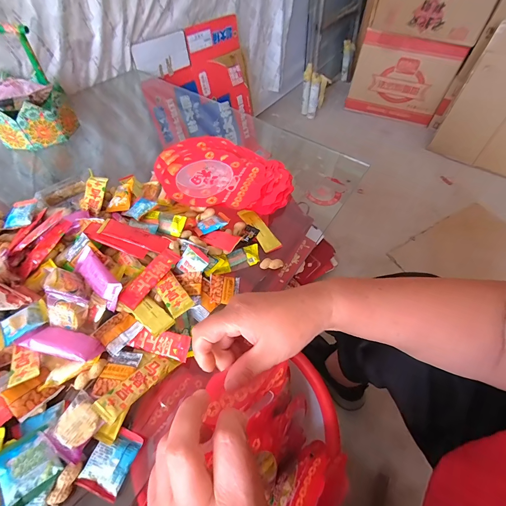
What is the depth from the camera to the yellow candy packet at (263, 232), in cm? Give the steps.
Edges: (244, 210), (274, 251)
Actual span parallel to the image plane ~ 9.2 cm
Span in pixels = sqrt((274 - 244)**2 + (251 - 210)**2) = 51 px
Focal length ~ 280 px
Distance = focal length * actual span / span in pixels = 280 * 9.2 / 51 = 50.5 cm
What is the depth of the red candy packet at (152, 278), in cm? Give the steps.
Edges: (172, 251), (123, 305)
Actual span parallel to the image plane ~ 10.9 cm
Span in pixels = sqrt((172 - 123)**2 + (305 - 251)**2) = 73 px
Distance = focal length * actual span / span in pixels = 280 * 10.9 / 73 = 41.8 cm
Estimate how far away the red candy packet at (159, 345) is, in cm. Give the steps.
Edges: (132, 339), (187, 356)
Actual span parallel to the image plane ~ 7.8 cm
Span in pixels = sqrt((187 - 132)**2 + (356 - 339)**2) = 58 px
Distance = focal length * actual span / span in pixels = 280 * 7.8 / 58 = 37.7 cm
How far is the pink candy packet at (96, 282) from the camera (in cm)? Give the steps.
Edges: (79, 255), (117, 300)
Actual span parallel to the image plane ~ 8.6 cm
Span in pixels = sqrt((117 - 79)**2 + (300 - 255)**2) = 59 px
Distance = focal length * actual span / span in pixels = 280 * 8.6 / 59 = 40.8 cm
